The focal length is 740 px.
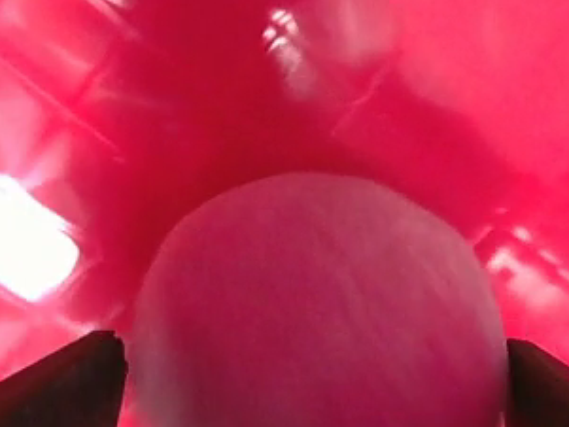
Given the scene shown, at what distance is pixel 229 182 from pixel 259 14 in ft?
0.124

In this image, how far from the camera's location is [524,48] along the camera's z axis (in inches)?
6.73

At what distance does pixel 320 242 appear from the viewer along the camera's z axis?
12.6 cm

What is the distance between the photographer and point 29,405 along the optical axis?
0.348ft

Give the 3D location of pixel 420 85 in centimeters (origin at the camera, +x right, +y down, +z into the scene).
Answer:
(3.2, -2.9, 17.1)

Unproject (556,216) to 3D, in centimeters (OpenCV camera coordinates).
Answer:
(6.9, 0.1, 18.3)

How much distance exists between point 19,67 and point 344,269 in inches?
3.39

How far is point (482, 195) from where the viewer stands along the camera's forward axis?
7.09 inches

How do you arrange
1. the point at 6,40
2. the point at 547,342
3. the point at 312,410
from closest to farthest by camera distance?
the point at 312,410 → the point at 6,40 → the point at 547,342

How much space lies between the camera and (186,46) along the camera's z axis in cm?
16.5

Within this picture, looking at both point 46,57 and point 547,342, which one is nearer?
point 46,57

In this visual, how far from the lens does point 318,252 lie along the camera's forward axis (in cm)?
12.5

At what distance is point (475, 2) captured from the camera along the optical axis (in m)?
0.167

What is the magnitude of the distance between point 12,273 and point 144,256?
0.099ft

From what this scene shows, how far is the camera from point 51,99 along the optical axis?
0.541 feet

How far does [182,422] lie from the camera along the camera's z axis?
12.7 centimetres

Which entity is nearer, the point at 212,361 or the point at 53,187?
the point at 212,361

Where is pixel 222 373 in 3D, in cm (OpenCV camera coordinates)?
(-1.0, 2.6, 12.2)

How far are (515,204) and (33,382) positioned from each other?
12.0cm

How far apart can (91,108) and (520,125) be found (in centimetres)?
9.9

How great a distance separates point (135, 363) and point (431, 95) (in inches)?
3.53

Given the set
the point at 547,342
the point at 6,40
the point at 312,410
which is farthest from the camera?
the point at 547,342
